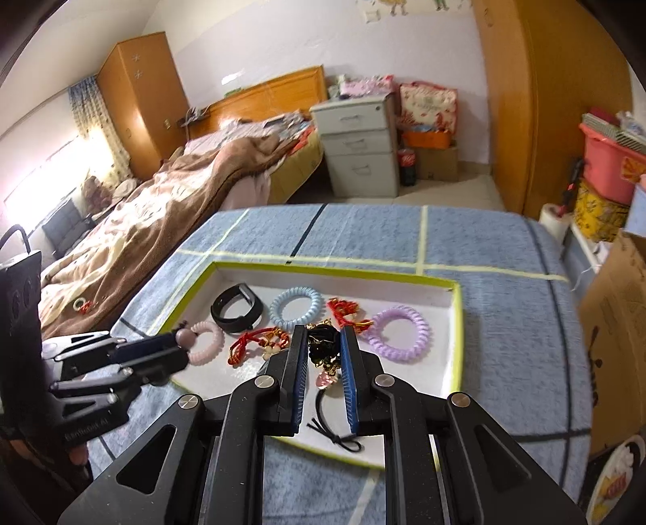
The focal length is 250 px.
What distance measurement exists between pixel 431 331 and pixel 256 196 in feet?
2.73

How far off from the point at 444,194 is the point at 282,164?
91.6 cm

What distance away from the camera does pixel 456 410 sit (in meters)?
0.06

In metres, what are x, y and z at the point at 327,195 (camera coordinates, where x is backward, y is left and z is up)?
(-1.497, -0.036, 0.470)

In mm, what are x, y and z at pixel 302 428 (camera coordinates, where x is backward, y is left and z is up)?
(-159, 14, -118)

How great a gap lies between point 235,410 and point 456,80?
1.76m

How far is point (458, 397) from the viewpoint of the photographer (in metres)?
0.07

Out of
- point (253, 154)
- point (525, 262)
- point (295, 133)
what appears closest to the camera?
point (525, 262)

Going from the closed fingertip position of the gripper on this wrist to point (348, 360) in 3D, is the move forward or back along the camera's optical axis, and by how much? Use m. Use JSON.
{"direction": "back", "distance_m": 0.037}

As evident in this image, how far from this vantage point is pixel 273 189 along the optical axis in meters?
1.00

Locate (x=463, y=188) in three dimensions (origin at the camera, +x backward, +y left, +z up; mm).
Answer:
(-1266, -859, 498)

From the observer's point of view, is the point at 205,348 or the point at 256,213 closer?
the point at 205,348

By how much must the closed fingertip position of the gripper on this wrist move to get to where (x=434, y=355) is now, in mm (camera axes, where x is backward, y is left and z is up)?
(-47, -89, -31)

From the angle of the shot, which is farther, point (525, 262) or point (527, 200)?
point (527, 200)

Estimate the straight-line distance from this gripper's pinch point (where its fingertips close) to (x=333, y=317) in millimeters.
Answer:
101

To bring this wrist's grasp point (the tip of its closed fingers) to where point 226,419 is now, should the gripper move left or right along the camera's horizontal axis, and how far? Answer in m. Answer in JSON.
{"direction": "left", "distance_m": 0.029}

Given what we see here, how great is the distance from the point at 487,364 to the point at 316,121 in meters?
1.32

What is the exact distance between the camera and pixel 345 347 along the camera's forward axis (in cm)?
10.2

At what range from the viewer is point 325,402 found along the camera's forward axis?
17.2 cm

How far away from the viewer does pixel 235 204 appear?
0.77 m

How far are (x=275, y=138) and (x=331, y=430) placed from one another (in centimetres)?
140.7

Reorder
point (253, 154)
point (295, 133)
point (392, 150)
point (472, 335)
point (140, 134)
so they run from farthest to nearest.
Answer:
point (140, 134)
point (295, 133)
point (392, 150)
point (253, 154)
point (472, 335)

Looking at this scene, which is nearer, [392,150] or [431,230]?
[431,230]

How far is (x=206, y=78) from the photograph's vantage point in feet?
5.11

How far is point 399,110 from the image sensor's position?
1.22m

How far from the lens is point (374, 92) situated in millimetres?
1140

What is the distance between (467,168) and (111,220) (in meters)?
2.30
